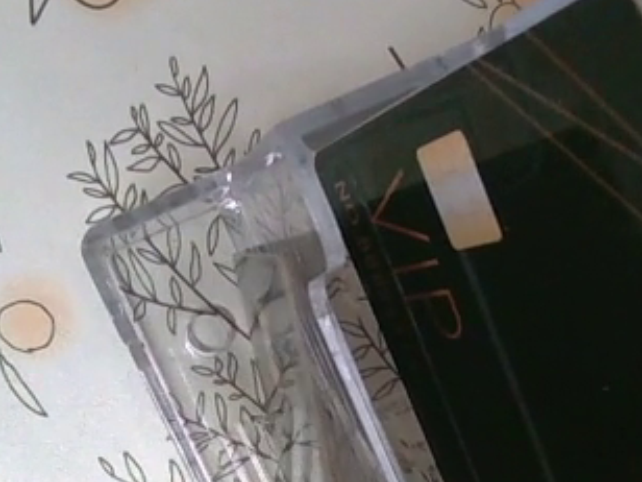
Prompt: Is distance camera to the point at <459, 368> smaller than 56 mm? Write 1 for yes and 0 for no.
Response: 0

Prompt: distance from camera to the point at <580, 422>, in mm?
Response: Somewhere near 71 mm.

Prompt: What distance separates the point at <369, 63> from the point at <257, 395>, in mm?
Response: Just about 54 mm.

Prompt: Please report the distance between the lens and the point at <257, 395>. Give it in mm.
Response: I'd estimate 127 mm.

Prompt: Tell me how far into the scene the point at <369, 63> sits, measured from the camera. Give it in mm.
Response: The point at <369, 63> sits about 128 mm away.

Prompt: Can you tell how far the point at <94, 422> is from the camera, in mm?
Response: I'd say 125 mm.

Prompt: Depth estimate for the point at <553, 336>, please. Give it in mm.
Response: About 70 mm from the camera.

